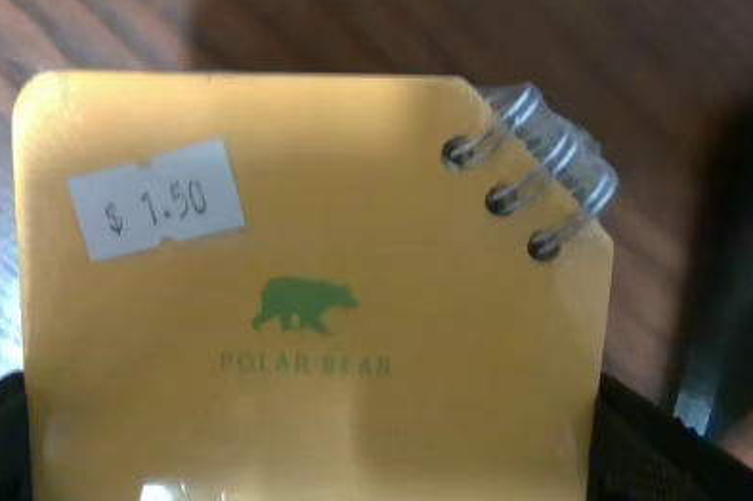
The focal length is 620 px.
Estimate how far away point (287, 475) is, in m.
0.085
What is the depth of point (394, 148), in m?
0.079
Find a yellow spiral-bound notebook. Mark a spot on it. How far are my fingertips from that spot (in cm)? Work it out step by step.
Where the fingertips would meet: at (298, 407), depth ≈ 9.5 cm
Yellow spiral-bound notebook: at (314, 243), depth ≈ 8.1 cm
Ahead = object depth − fingertip depth = 8.1 − 9.5 = -1.4 cm
Right of the fingertips ≈ 0.2 cm
Down from the fingertips ≈ -2.6 cm
Distance = √(ahead² + right² + down²) = √((-1.4)² + 0.2² + (-2.6)²) = 3.0 cm
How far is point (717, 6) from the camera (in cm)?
13.1
